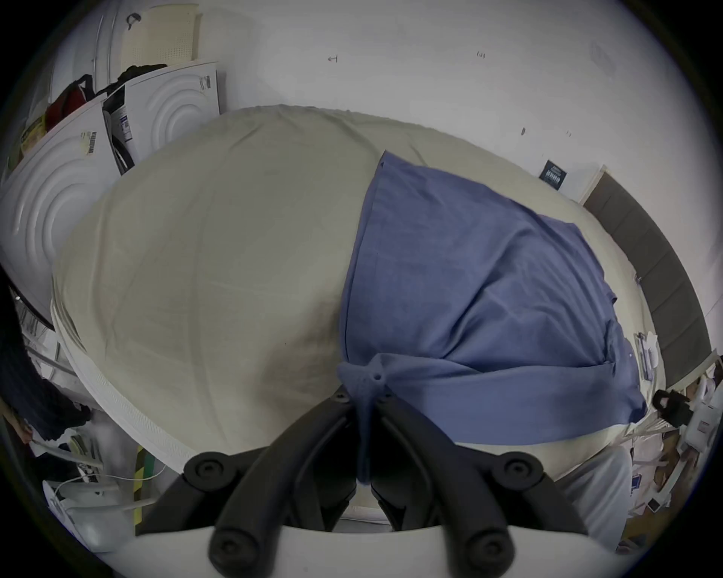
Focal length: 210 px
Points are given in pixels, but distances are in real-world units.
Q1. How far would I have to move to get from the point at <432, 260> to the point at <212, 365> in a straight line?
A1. 0.236 m

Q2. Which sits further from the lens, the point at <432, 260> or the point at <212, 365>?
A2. the point at <432, 260>

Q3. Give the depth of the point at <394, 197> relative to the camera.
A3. 0.289 m

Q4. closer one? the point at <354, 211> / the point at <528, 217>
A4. the point at <354, 211>

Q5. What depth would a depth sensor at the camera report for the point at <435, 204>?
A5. 0.295 m

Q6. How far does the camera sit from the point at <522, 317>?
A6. 0.197 m

